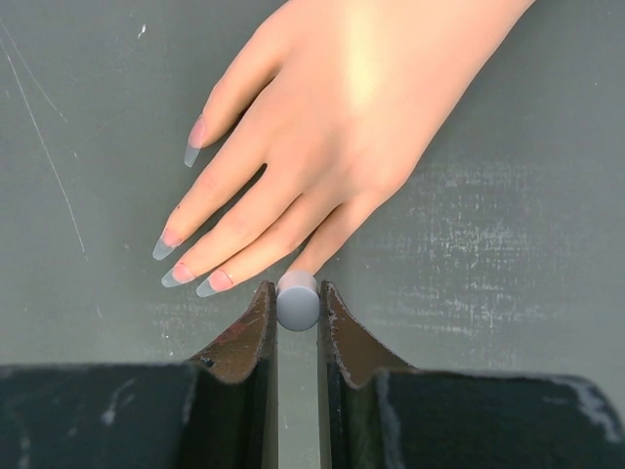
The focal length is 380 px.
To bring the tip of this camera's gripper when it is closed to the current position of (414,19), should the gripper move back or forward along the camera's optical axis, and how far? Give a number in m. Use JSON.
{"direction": "back", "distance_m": 0.019}

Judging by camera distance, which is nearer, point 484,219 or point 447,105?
point 447,105

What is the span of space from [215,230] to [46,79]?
0.393 feet

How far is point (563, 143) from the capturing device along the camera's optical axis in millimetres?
164

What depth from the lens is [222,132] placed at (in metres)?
0.172

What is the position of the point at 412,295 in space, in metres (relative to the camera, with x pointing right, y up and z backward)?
(0.048, -0.028, -0.184)

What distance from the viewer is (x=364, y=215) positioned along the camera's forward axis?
6.56 inches

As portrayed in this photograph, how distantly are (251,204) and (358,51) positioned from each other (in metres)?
0.073

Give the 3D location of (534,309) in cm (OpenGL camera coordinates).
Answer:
(10.4, -3.3, -17.7)

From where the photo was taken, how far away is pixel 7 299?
216 millimetres

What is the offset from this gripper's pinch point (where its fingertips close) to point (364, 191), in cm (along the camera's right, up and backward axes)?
(2.5, 3.9, -0.8)

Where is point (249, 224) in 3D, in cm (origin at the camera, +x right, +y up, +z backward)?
(-2.8, 0.6, -16.8)

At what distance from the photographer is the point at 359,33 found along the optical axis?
0.441ft

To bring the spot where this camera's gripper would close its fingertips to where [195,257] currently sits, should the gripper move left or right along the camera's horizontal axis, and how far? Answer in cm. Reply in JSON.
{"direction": "left", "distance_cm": 5.2}

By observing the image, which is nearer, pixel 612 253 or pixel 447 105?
pixel 447 105

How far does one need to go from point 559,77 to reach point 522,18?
1.15 inches

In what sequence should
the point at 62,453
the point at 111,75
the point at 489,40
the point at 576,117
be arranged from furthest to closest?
the point at 111,75, the point at 576,117, the point at 489,40, the point at 62,453

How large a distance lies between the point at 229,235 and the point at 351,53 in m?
0.091

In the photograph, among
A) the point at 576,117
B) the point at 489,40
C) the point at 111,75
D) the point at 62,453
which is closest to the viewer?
the point at 62,453

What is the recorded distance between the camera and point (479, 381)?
34 millimetres

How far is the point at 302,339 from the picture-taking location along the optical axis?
19.5cm

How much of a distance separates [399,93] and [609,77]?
95mm

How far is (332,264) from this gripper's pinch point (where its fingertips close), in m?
0.041

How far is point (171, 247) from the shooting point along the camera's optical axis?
192mm

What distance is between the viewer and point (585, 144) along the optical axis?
0.535 feet

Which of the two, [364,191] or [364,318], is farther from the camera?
[364,318]

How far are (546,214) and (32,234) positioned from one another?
0.856 feet
